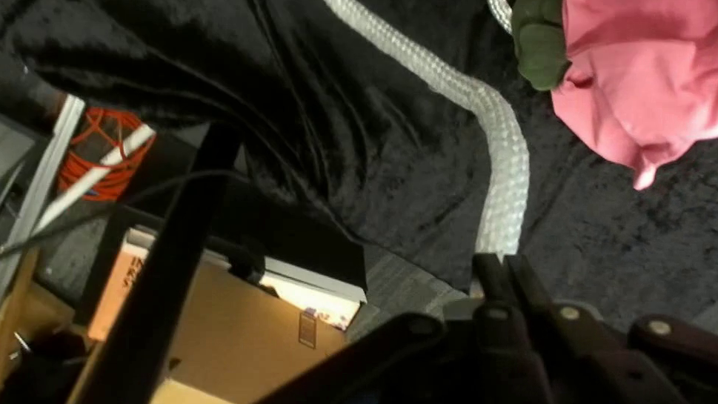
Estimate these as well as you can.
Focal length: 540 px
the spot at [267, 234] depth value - 40.1 inches.
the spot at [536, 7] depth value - 15.9 inches.
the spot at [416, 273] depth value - 61.5 inches.
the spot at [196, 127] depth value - 17.9 inches.
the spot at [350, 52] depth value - 17.9 inches.
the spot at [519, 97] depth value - 18.9 inches.
